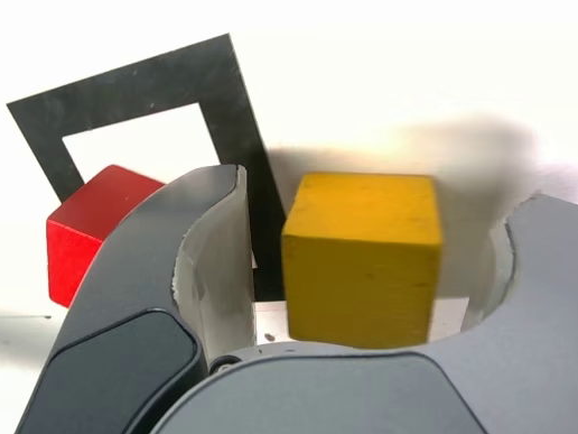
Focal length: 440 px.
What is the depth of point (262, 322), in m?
0.193
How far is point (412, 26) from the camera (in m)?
0.117
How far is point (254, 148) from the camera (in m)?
0.149
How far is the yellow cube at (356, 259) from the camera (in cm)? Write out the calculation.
Actual span ≈ 3.9 cm
Endpoints: (283, 257), (441, 263)
Apparent span = √((441 − 283)² + (263 − 257)²) = 158 px
Depth = focal length × actual span ÷ apparent span = 440 × 3.9 ÷ 158 = 10.9 cm
